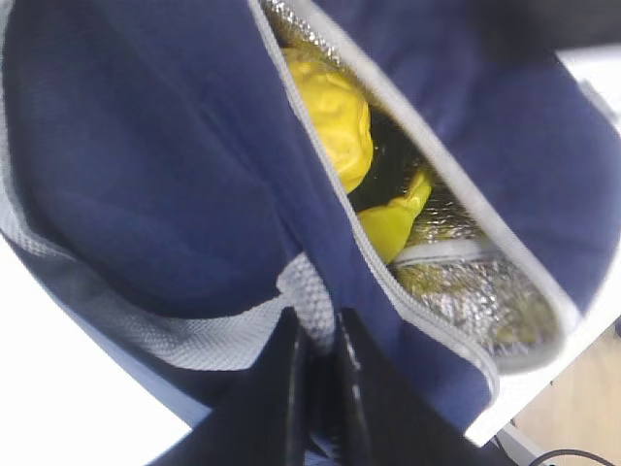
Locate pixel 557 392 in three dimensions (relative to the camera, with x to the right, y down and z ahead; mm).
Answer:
(631, 449, 1231)

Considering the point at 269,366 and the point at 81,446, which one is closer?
the point at 269,366

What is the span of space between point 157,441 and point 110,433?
2.6 cm

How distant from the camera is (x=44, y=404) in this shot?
25.4cm

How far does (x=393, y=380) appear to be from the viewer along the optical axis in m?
0.08

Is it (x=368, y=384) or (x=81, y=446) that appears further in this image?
(x=81, y=446)

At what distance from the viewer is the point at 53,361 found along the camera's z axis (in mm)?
259

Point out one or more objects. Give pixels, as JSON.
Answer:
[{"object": "banana", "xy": [392, 224]}, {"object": "pear", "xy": [335, 116]}]

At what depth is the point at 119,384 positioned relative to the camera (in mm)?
266

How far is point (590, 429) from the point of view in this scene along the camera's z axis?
1.24 m

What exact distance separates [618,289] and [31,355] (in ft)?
1.35

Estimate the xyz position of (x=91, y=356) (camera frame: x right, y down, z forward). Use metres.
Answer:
(-0.120, 0.077, 0.264)

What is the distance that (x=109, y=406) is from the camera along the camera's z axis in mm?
263

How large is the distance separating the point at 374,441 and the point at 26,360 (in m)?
0.25

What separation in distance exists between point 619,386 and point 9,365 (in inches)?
58.25

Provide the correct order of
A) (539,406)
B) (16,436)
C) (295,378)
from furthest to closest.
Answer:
(539,406) > (16,436) > (295,378)

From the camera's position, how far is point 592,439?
1.24 metres

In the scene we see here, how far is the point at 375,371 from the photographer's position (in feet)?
0.28
